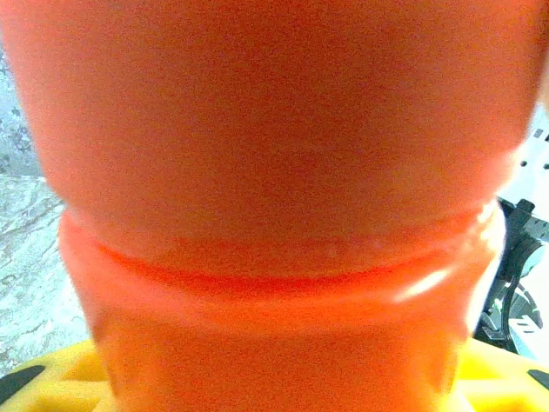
the spot at <496, 288> z distance from camera	376mm
the spot at <304, 328> z distance from camera	48mm
the spot at <6, 120> z distance from camera	565mm
the spot at <271, 298> z distance from camera	49mm
the spot at <266, 120> z distance from camera	41mm
the spot at <534, 354> z distance from camera	367mm
the spot at <523, 250> depth (from camera)	329mm
